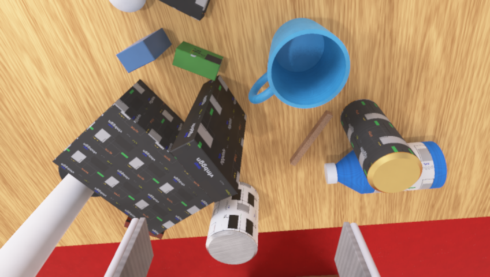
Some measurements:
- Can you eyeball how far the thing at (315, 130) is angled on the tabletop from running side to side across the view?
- 64°
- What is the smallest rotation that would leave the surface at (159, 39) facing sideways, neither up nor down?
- 0°
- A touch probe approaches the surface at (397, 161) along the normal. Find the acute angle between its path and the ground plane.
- 89°
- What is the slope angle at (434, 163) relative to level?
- 43°
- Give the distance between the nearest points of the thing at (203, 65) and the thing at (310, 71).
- 2 in
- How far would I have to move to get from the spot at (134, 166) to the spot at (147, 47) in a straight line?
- 6 in
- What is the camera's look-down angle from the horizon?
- 57°
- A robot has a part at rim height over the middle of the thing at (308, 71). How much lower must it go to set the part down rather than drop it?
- 3 in
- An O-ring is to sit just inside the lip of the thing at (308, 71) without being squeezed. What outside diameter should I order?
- 3 in
